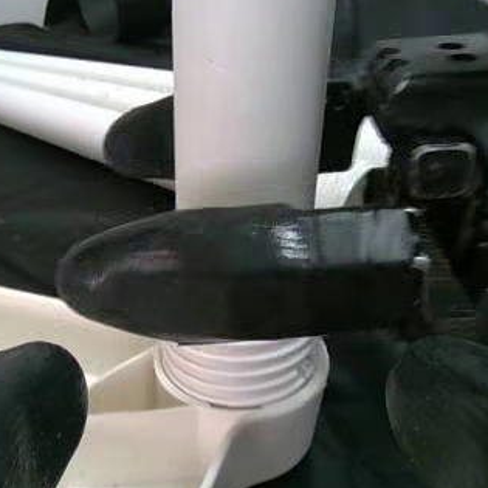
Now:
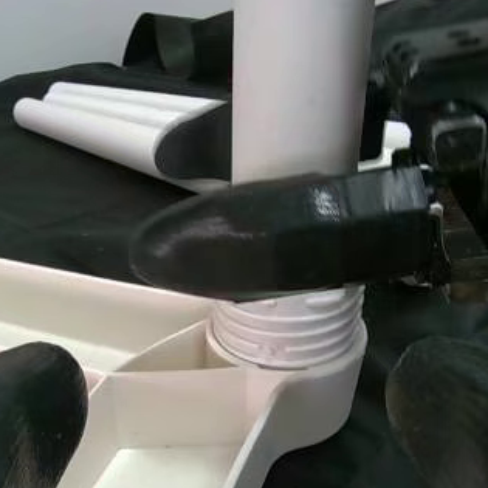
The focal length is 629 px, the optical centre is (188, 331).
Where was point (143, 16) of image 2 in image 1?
out of view
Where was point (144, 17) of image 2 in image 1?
out of view
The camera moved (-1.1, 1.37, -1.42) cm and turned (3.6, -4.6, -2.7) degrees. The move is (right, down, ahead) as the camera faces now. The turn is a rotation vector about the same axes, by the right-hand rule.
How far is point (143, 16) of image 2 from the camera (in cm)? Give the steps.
In image 1: out of view, so can't triangulate
Depth by eye ≈ 71.1 cm
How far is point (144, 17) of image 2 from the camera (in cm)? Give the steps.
In image 1: out of view, so can't triangulate
Depth by eye ≈ 71.3 cm
